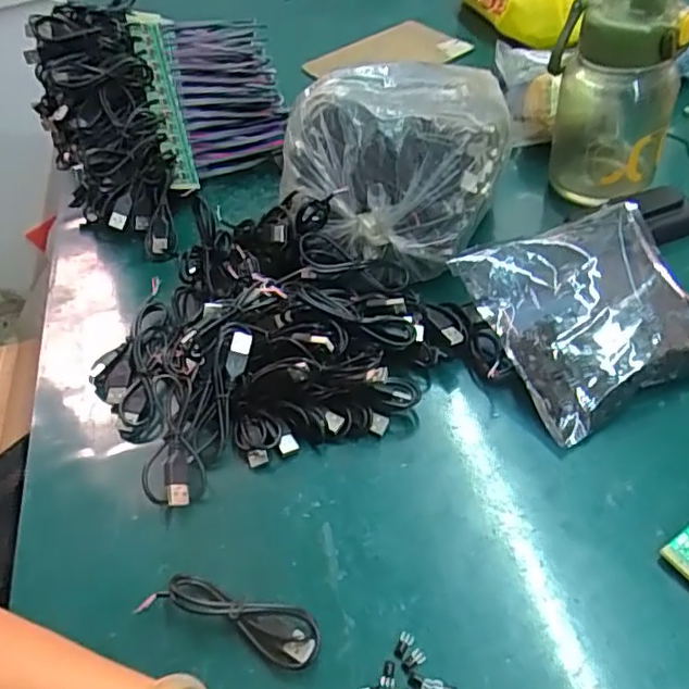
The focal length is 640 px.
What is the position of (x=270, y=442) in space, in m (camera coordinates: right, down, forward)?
(-0.047, 0.062, 0.408)

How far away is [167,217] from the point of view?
56.6 centimetres

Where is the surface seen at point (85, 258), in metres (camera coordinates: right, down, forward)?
(-0.236, -0.079, 0.586)

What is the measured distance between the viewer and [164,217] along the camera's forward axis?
1.849 feet

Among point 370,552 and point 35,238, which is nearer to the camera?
point 370,552

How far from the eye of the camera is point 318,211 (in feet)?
1.512

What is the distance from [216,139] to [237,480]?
14.12 inches

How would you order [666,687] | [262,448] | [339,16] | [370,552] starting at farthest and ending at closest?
[339,16], [262,448], [370,552], [666,687]

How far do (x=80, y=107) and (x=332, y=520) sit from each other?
1.396 ft

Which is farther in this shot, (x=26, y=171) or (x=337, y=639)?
(x=26, y=171)

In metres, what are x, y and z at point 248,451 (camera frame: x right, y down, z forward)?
(-0.062, 0.068, 0.411)

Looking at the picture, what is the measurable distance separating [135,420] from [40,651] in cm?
17.7

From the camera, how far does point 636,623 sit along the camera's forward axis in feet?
1.072

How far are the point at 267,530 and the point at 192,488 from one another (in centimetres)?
5.7

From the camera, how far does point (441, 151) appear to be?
0.438 metres

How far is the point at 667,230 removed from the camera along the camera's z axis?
0.503 meters

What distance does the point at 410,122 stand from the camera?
17.01 inches

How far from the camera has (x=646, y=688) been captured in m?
0.305

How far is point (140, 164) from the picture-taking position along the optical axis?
0.557m

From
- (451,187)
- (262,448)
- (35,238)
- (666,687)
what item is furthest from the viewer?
(35,238)

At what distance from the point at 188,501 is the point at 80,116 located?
14.65 inches

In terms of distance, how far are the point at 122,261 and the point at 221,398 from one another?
0.225 meters

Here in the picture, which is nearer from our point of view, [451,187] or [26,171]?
[451,187]
